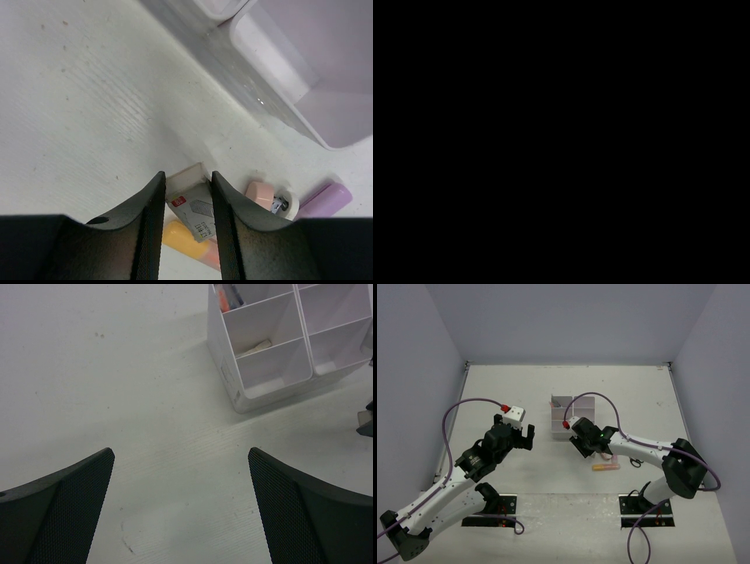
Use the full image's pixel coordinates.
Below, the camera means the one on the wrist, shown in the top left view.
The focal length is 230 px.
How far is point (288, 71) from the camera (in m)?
0.178
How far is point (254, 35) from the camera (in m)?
0.167
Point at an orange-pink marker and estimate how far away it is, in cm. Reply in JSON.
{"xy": [182, 236], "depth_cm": 20.5}
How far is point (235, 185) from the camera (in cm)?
21.1
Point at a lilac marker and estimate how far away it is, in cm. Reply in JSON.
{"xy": [326, 198], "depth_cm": 20.8}
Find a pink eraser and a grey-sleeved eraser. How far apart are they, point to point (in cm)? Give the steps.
Pink eraser: at (260, 194), depth: about 19.2 cm
Grey-sleeved eraser: at (193, 211), depth: about 14.6 cm
Gap across the image: about 5.7 cm
Depth gap = 19.2 - 14.6 = 4.6 cm
Straight-line distance = sqrt(gap across the image^2 + depth gap^2) = sqrt(5.7^2 + 4.6^2) = 7.3 cm
